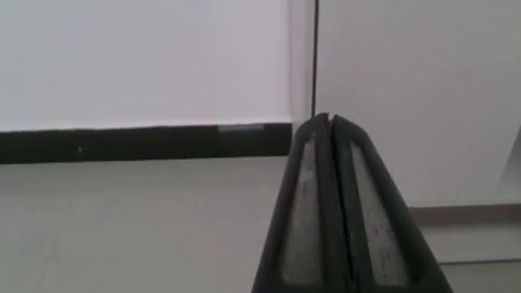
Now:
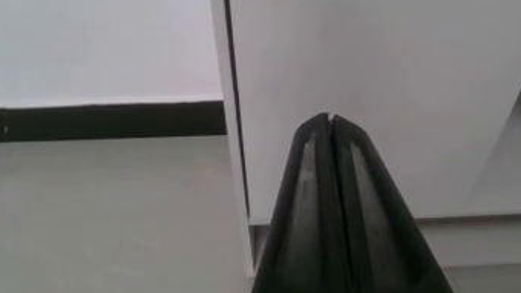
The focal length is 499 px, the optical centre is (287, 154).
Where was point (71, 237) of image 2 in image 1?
[145, 238]
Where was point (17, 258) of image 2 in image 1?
[98, 256]
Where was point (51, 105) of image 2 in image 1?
[125, 126]
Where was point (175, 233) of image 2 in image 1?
[237, 235]
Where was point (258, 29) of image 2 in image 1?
[344, 30]
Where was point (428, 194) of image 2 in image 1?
[466, 180]
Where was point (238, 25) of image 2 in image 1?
[330, 26]
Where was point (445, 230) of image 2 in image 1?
[476, 228]
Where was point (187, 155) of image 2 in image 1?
[243, 171]
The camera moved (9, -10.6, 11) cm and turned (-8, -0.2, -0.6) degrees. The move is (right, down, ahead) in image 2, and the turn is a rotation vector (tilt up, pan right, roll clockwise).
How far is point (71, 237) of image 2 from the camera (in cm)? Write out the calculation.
Same point in image 1: (145, 238)
Lens distortion: small
Corrected for the turn = (145, 238) rotated by (8, 0.2, 0.6) degrees = (148, 166)
Parallax in x = 148 - 71 = 77 px
Pixels from centre = 148 - 287 = -139 px
Depth = (focal length × move right - pixels from centre × move ahead) / parallax = (499 × 9 - (-139) × 11) / 77 = (4491 - (-1529)) / 77 = 6020 / 77 = 78.2 cm
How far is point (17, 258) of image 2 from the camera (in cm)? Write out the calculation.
Same point in image 1: (98, 256)
Lens distortion: small
Corrected for the turn = (98, 256) rotated by (8, 0.2, 0.6) degrees = (103, 183)
Parallax in x = 103 - 17 = 86 px
Pixels from centre = 103 - 287 = -184 px
Depth = (focal length × move right - pixels from centre × move ahead) / parallax = (499 × 9 - (-184) × 11) / 86 = (4491 - (-2024)) / 86 = 6515 / 86 = 75.8 cm
